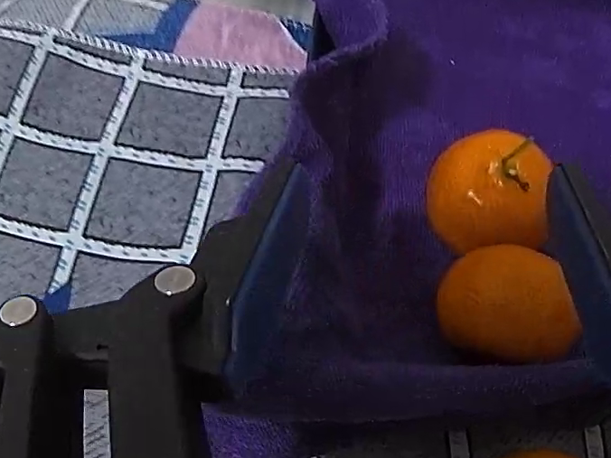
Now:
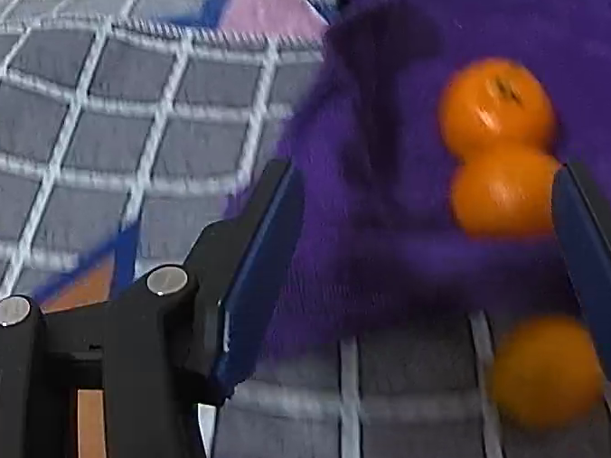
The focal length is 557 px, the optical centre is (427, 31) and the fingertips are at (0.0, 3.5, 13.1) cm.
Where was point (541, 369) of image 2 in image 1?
out of view
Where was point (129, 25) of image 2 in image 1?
[73, 40]
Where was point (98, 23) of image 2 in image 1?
[39, 35]
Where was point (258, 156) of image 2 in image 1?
[210, 216]
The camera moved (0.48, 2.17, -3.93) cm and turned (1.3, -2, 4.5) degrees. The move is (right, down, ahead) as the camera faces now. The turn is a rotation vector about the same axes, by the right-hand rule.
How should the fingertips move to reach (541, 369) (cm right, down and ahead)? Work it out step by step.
Same point in image 1: out of view, so can't triangulate
Depth ≈ 13.1 cm
Right of the camera ≈ 3.1 cm
Down from the camera ≈ 9.3 cm
Offset = (right, down, depth) - fingertips = (3.1, 9.3, 13.1) - (0.0, 3.5, 13.1) = (3.1, 5.8, 0.0) cm
Between the fingers? no
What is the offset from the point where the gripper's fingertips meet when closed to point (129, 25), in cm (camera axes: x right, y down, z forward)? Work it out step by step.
Same point in image 1: (73, 40)
Lens distortion: too large to triangulate
Depth ≈ 24.3 cm
Right of the camera ≈ -14.5 cm
Down from the camera ≈ -0.3 cm
Offset = (right, down, depth) - fingertips = (-14.5, -0.3, 24.3) - (0.0, 3.5, 13.1) = (-14.5, -3.8, 11.2) cm
Between the fingers? no
